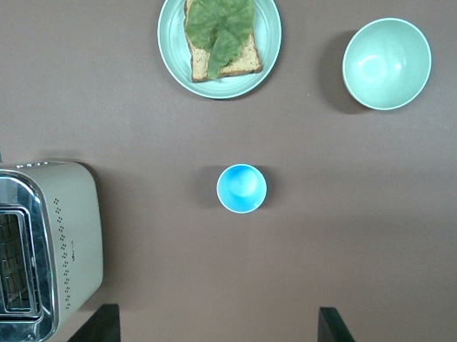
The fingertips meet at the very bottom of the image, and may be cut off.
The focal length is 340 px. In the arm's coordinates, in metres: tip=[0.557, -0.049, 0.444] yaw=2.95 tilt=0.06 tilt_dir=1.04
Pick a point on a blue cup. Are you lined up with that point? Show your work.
Blue cup: at (241, 185)
Going straight down, the gripper lands at: (239, 199)
Offset right in the image ≈ 0.003 m
Offset up in the image ≈ 0.023 m
Image right, in the arm's axes = (cos(yaw), sin(yaw)) = (cos(2.95), sin(2.95)) = (-0.982, 0.190)
Image up, in the arm's axes = (-sin(yaw), cos(yaw)) = (-0.190, -0.982)
Move = offset right × image right + offset up × image up = 0.003 × (-0.982, 0.190) + 0.023 × (-0.190, -0.982) = (-0.007, -0.022) m
Goal = tip + move = (0.557, -0.049) + (-0.007, -0.022) = (0.550, -0.071) m
Distance to move = √((-0.007)² + (-0.022)²) = 0.023 m
Lined up (within 0.02 m)? 0.023 ≥ 0.02, so no
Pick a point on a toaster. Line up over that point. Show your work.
Toaster: at (34, 211)
Going straight down, the gripper lands at: (239, 199)
Offset right in the image ≈ -0.263 m
Offset up in the image ≈ 0.012 m (measured in the arm's xy plane; from this camera angle, the point appears below the landing spot)
Image right, in the arm's axes = (cos(yaw), sin(yaw)) = (cos(2.95), sin(2.95)) = (-0.982, 0.190)
Image up, in the arm's axes = (-sin(yaw), cos(yaw)) = (-0.190, -0.982)
Move = offset right × image right + offset up × image up = -0.263 × (-0.982, 0.190) + 0.012 × (-0.190, -0.982) = (0.256, -0.062) m
Goal = tip + move = (0.557, -0.049) + (0.256, -0.062) = (0.813, -0.111) m
Distance to move = √(0.256² + (-0.062)²) = 0.263 m
Already lined up (within 0.02 m)? 0.263 ≥ 0.02, so no
